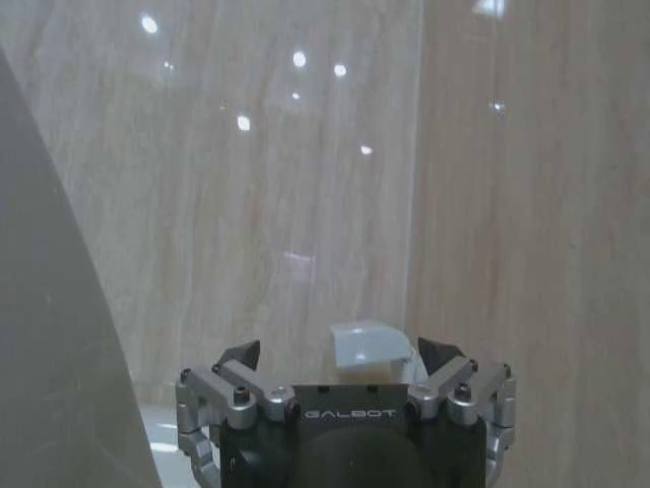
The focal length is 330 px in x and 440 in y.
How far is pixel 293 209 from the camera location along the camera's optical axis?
582mm

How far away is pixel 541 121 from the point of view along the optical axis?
295 mm

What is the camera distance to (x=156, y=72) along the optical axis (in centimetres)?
57.5

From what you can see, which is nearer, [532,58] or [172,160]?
[532,58]

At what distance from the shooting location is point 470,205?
0.398 metres

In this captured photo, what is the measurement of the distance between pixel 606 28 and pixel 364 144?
0.388 meters

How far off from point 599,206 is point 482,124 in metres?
0.187

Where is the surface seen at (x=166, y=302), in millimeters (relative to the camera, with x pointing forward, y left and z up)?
(548, 271, -67)

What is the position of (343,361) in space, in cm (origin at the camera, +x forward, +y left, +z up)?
(42.9, -1.8, -10.9)

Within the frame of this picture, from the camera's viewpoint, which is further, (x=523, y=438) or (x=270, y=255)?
(x=270, y=255)

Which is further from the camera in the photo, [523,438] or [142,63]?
[142,63]

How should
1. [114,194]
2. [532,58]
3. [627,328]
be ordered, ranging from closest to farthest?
1. [627,328]
2. [532,58]
3. [114,194]

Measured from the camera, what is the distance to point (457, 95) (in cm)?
46.6

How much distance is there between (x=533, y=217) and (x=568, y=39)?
0.113 meters

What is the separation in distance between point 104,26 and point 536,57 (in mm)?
658

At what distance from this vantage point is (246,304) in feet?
1.839

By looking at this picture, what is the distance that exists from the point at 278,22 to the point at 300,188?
0.771 ft

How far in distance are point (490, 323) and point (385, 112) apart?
37.7 centimetres

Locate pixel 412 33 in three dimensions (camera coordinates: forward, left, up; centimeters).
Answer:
(63.5, -15.9, 31.0)

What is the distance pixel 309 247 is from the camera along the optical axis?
0.577m

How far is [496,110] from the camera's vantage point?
0.368 meters

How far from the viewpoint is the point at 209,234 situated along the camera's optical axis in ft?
1.853

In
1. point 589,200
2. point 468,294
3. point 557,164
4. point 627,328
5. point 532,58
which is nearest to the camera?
point 627,328
